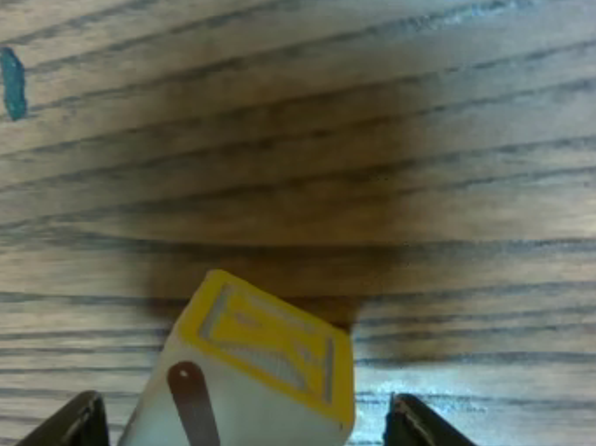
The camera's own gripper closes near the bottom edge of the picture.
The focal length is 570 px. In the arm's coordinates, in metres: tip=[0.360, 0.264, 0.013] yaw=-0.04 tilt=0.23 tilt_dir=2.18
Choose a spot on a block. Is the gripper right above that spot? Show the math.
Block: at (238, 429)
Spot straight below the gripper: (242, 425)
Error right in the picture: about 0.002 m
Error up in the picture: about 0.007 m
Picture right, in the arm's axes = (cos(yaw), sin(yaw)) = (cos(-0.04), sin(-0.04)) = (0.999, -0.040)
Picture up, in the arm's axes = (-sin(yaw), cos(yaw)) = (0.040, 0.999)
Move = error right * picture right + error up * picture up = 0.002 * (0.999, -0.040) + 0.007 * (0.040, 0.999) = (0.002, 0.007) m
Goal = tip + move = (0.360, 0.264) + (0.002, 0.007) = (0.362, 0.271) m
Distance to move = sqrt(0.002^2 + 0.007^2) = 0.007 m
Lined up (within 0.02 m)? 0.007 < 0.02, so yes
